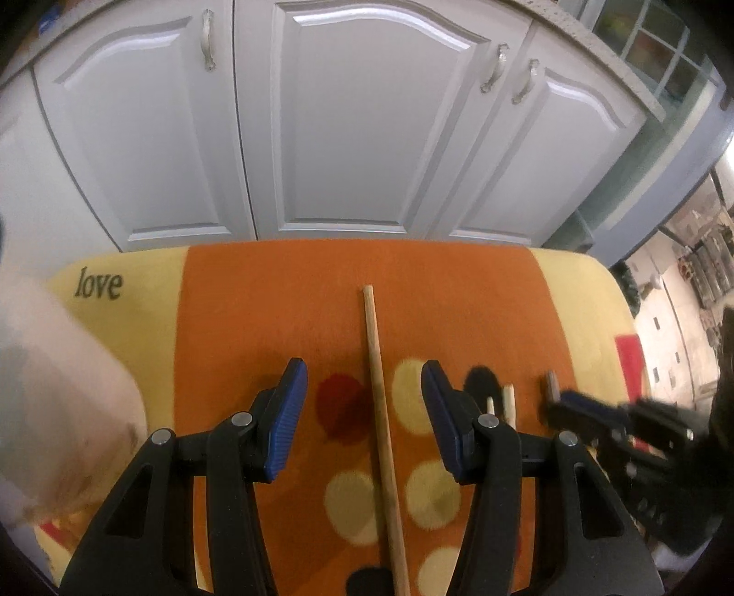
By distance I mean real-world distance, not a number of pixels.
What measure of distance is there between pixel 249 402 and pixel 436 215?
25.73 inches

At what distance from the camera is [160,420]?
111 mm

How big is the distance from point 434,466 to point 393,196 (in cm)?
57.6

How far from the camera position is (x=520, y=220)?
70.1cm

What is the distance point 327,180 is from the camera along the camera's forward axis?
54.3 centimetres

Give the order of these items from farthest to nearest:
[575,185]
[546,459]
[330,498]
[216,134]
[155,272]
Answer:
[575,185], [216,134], [155,272], [330,498], [546,459]

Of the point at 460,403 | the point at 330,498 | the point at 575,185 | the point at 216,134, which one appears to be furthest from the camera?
the point at 575,185

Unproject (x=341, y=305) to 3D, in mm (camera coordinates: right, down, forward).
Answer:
(-12, 3, 159)

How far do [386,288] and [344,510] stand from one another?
12.6 centimetres

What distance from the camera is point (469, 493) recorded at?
118mm

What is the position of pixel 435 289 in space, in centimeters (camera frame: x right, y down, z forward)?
(4.6, -0.7, 17.4)

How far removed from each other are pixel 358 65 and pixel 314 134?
0.153m

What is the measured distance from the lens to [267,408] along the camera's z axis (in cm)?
8.5

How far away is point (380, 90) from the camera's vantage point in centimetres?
36.6

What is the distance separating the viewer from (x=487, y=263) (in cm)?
19.2

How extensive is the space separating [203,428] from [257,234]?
62.9cm

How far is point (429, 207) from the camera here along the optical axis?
644 mm

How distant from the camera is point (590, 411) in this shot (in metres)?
0.113

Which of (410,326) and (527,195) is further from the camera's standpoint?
(527,195)

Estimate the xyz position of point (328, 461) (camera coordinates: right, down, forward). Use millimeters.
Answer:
(-17, 78, 120)

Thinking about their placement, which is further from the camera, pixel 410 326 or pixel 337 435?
pixel 410 326

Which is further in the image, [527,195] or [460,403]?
[527,195]

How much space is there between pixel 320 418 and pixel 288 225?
0.602m
